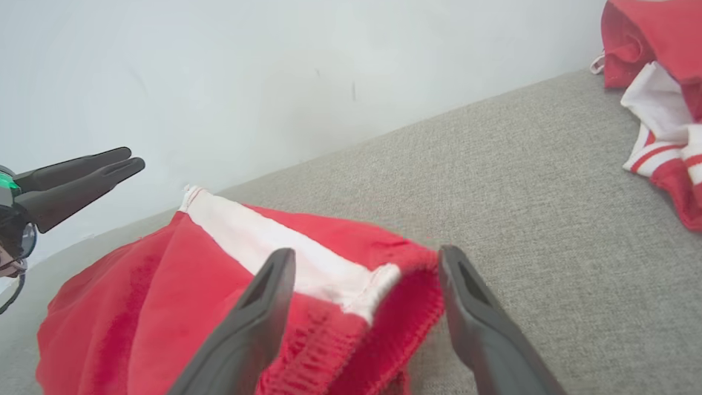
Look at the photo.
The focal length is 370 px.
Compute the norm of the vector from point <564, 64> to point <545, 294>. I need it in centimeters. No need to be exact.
Roughly 39 cm.
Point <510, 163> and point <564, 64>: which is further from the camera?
Point <564, 64>.
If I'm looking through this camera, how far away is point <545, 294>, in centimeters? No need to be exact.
Roughly 13 cm.
